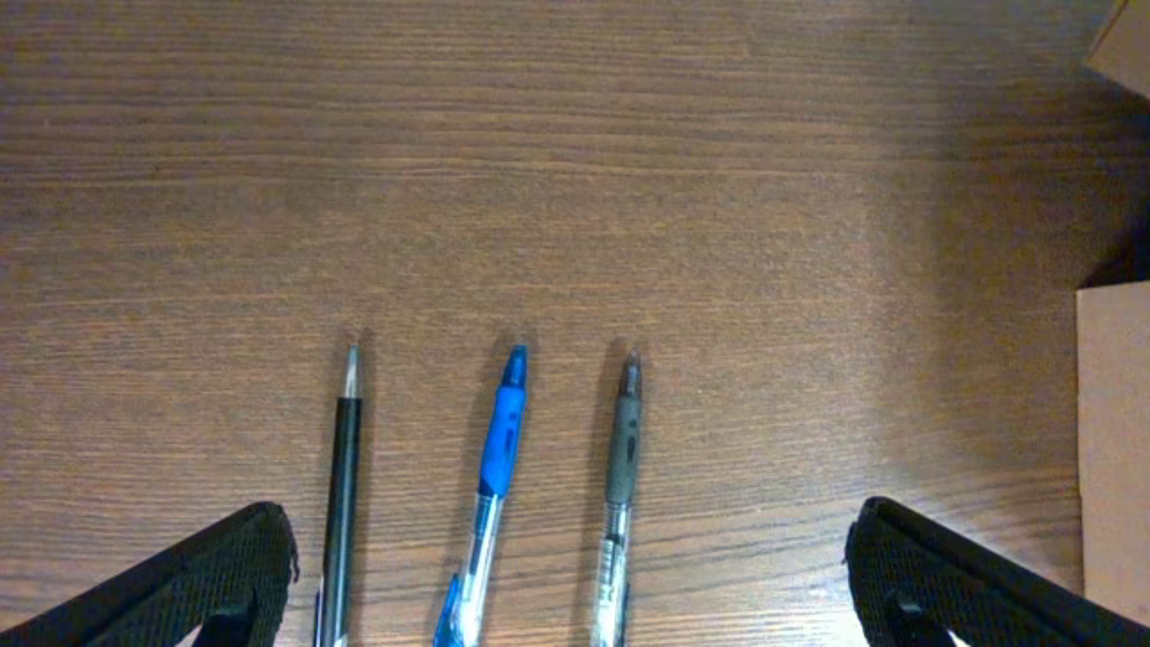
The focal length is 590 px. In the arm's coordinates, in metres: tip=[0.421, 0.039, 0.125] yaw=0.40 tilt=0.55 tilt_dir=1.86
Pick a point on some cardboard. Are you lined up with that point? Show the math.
Cardboard: at (1111, 306)
Where the gripper would land: (550, 440)
Offset right in the picture ~ 0.229 m
Offset up in the picture ~ 0.057 m
Picture right, in the arm's axes = (cos(yaw), sin(yaw)) = (cos(0.40), sin(0.40)) = (0.921, 0.389)
Picture up, in the arm's axes = (-sin(yaw), cos(yaw)) = (-0.389, 0.921)
Move = offset right * picture right + offset up * picture up = 0.229 * (0.921, 0.389) + 0.057 * (-0.389, 0.921) = (0.189, 0.142) m
New position = tip + move = (0.421, 0.039) + (0.189, 0.142) = (0.610, 0.181) m
Length of the move = sqrt(0.189**2 + 0.142**2) = 0.236 m
Lined up (within 0.02 m)? 0.236 >= 0.02, so no
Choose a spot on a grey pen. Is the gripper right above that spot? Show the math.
Grey pen: at (613, 590)
Where the gripper would land: (550, 440)
Offset right in the picture ~ 0.025 m
Offset up in the picture ~ -0.055 m
Picture right, in the arm's axes = (cos(yaw), sin(yaw)) = (cos(0.40), sin(0.40)) = (0.921, 0.389)
Picture up, in the arm's axes = (-sin(yaw), cos(yaw)) = (-0.389, 0.921)
Move = offset right * picture right + offset up * picture up = 0.025 * (0.921, 0.389) + (-0.055) * (-0.389, 0.921) = (0.044, -0.041) m
New position = tip + move = (0.421, 0.039) + (0.044, -0.041) = (0.465, -0.002) m
Length of the move = sqrt(0.044**2 + (-0.041)**2) = 0.060 m
Lined up (within 0.02 m)? 0.060 >= 0.02, so no
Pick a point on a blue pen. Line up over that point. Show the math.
Blue pen: at (460, 619)
Where the gripper would land: (550, 440)
Offset right in the picture ~ -0.033 m
Offset up in the picture ~ -0.065 m
Picture right, in the arm's axes = (cos(yaw), sin(yaw)) = (cos(0.40), sin(0.40)) = (0.921, 0.389)
Picture up, in the arm's axes = (-sin(yaw), cos(yaw)) = (-0.389, 0.921)
Move = offset right * picture right + offset up * picture up = -0.033 * (0.921, 0.389) + (-0.065) * (-0.389, 0.921) = (-0.005, -0.073) m
New position = tip + move = (0.421, 0.039) + (-0.005, -0.073) = (0.416, -0.034) m
Length of the move = sqrt((-0.005)**2 + (-0.073)**2) = 0.073 m
Lined up before the move (within 0.02 m)? 0.073 >= 0.02, so no
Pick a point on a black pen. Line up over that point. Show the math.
Black pen: at (333, 599)
Where the gripper would land: (550, 440)
Offset right in the picture ~ -0.080 m
Offset up in the picture ~ -0.058 m
Picture right, in the arm's axes = (cos(yaw), sin(yaw)) = (cos(0.40), sin(0.40)) = (0.921, 0.389)
Picture up, in the arm's axes = (-sin(yaw), cos(yaw)) = (-0.389, 0.921)
Move = offset right * picture right + offset up * picture up = -0.080 * (0.921, 0.389) + (-0.058) * (-0.389, 0.921) = (-0.051, -0.085) m
New position = tip + move = (0.421, 0.039) + (-0.051, -0.085) = (0.370, -0.046) m
Length of the move = sqrt((-0.051)**2 + (-0.085)**2) = 0.099 m
Lined up before the move (within 0.02 m)? 0.099 >= 0.02, so no
